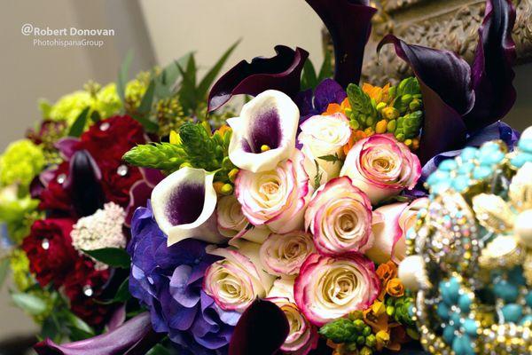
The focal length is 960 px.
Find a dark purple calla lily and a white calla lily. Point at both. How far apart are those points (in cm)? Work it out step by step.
Dark purple calla lily: pixel (261, 76), depth ≈ 66.1 cm
White calla lily: pixel (263, 131), depth ≈ 62.9 cm
Difference across the image ≈ 4.0 cm
Depth difference = 66.1 - 62.9 = 3.2 cm
Total distance = √(difference across the image² + depth difference²) = √(4.0² + 3.2²) = 5.1 cm
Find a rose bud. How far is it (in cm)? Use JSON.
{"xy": [381, 167], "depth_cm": 60.8}
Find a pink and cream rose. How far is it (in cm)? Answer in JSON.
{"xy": [335, 287], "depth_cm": 59.6}
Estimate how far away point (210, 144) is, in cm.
62.4
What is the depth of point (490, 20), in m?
0.609
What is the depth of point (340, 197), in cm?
58.6
